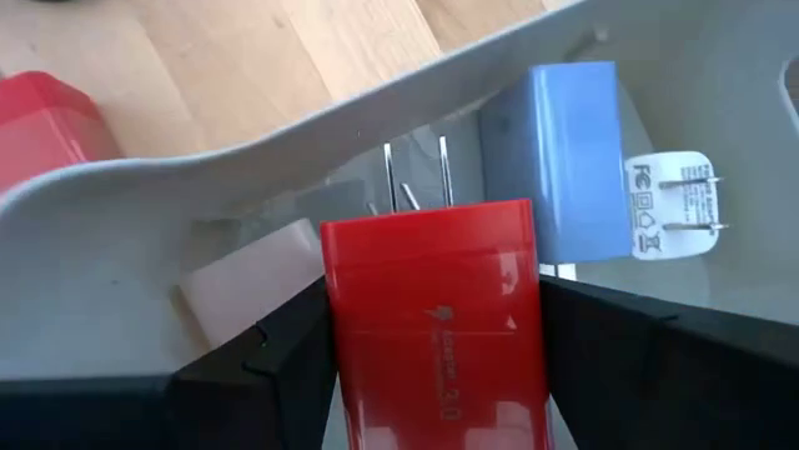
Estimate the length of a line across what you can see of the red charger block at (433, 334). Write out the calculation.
Real size ≈ 4.4 cm
Endpoints: (337, 344), (540, 323)
Size in pixels = √((540 - 337)² + (344 - 323)²) = 204 px
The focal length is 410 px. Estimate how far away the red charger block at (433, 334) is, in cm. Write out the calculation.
Distance from the camera = focal length · real size / size in pixels = 410 · 4.4 / 204 = 8.8 cm
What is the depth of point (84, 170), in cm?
6.3
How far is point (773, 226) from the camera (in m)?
0.135
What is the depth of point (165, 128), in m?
0.140
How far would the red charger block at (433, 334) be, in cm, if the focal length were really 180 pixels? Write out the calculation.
Distance from the camera = focal length · real size / size in pixels = 180 · 4.4 / 204 = 3.9 cm
